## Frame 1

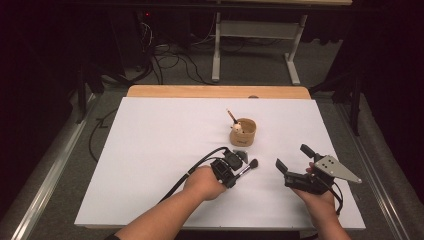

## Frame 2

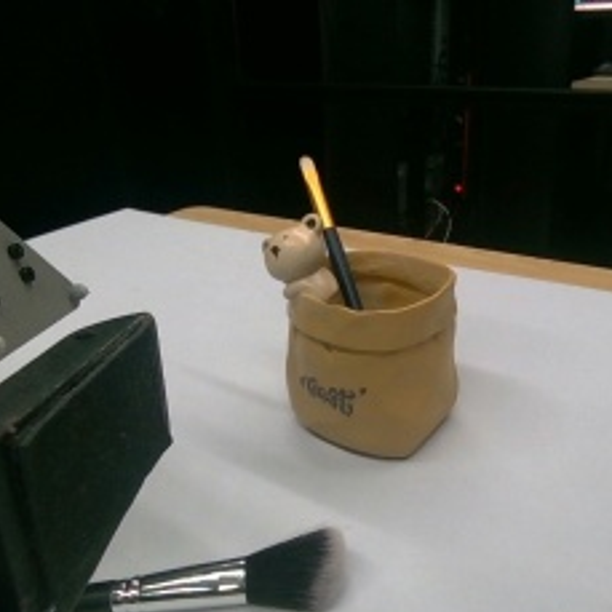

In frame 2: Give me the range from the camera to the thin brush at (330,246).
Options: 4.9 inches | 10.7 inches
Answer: 10.7 inches
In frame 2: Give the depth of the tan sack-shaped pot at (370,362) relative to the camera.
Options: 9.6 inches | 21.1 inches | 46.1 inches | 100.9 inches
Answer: 9.6 inches
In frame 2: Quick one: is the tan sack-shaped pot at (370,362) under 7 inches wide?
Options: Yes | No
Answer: Yes
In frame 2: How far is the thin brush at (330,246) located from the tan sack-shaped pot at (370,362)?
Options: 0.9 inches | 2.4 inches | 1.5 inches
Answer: 2.4 inches
